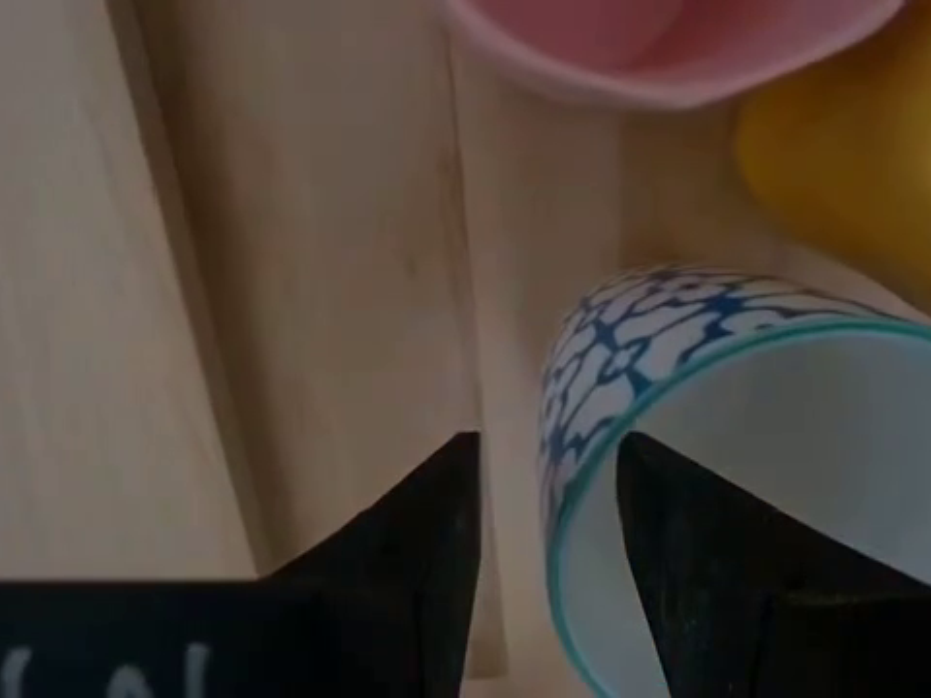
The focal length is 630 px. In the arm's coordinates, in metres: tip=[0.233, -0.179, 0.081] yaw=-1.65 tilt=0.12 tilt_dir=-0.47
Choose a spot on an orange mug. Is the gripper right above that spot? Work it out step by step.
Orange mug: pixel (930, 146)
Going straight down, the gripper lands at: (520, 344)
Offset right in the image ≈ 0.057 m
Offset up in the image ≈ 0.052 m
Image right, in the arm's axes = (cos(yaw), sin(yaw)) = (cos(-1.65), sin(-1.65)) = (-0.079, -0.997)
Image up, in the arm's axes = (-sin(yaw), cos(yaw)) = (0.997, -0.079)
Move = offset right * image right + offset up * image up = 0.057 * (-0.079, -0.997) + 0.052 * (0.997, -0.079) = (0.047, -0.061) m
Target = tip + move = (0.233, -0.179) + (0.047, -0.061) = (0.280, -0.240) m
Distance to move = sqrt(0.047^2 + (-0.061)^2) = 0.077 m
Lined up (within 0.02 m)? 0.077 >= 0.02, so no
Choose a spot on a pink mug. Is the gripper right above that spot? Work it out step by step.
Pink mug: pixel (602, 49)
Going straight down, the gripper lands at: (520, 344)
Offset right in the image ≈ 0.021 m
Offset up in the image ≈ 0.084 m
Image right, in the arm's axes = (cos(yaw), sin(yaw)) = (cos(-1.65), sin(-1.65)) = (-0.079, -0.997)
Image up, in the arm's axes = (-sin(yaw), cos(yaw)) = (0.997, -0.079)
Move = offset right * image right + offset up * image up = 0.021 * (-0.079, -0.997) + 0.084 * (0.997, -0.079) = (0.082, -0.028) m
Target = tip + move = (0.233, -0.179) + (0.082, -0.028) = (0.315, -0.207) m
Distance to move = sqrt(0.082^2 + (-0.028)^2) = 0.087 m
Lined up (within 0.02 m)? 0.087 >= 0.02, so no
